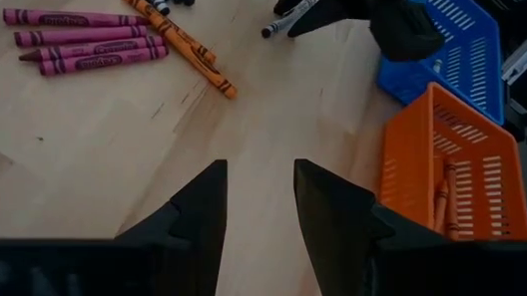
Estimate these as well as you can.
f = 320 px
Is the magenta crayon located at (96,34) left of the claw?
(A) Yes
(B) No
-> A
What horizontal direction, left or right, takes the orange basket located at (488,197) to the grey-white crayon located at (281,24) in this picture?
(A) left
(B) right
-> A
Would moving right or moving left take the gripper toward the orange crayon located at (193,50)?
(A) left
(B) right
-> A
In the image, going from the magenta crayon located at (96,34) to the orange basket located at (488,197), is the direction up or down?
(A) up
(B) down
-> B
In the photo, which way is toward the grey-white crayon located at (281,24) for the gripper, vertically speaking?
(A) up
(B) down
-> A
